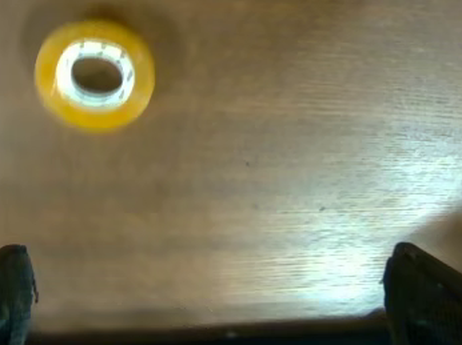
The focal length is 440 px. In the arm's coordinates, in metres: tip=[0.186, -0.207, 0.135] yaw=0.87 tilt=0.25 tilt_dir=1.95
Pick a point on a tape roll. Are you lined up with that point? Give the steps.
Tape roll: at (98, 111)
Going straight down, the gripper lands at: (180, 112)
Offset right in the image ≈ -0.041 m
Offset up in the image ≈ 0.006 m
Image right, in the arm's axes = (cos(yaw), sin(yaw)) = (cos(0.87), sin(0.87)) = (0.645, 0.764)
Image up, in the arm's axes = (-sin(yaw), cos(yaw)) = (-0.764, 0.645)
Move = offset right * image right + offset up * image up = -0.041 * (0.645, 0.764) + 0.006 * (-0.764, 0.645) = (-0.031, -0.027) m
Goal = tip + move = (0.186, -0.207) + (-0.031, -0.027) = (0.155, -0.234) m
Distance to move = sqrt((-0.031)^2 + (-0.027)^2) = 0.041 m
Lined up (within 0.02 m)? 0.041 >= 0.02, so no
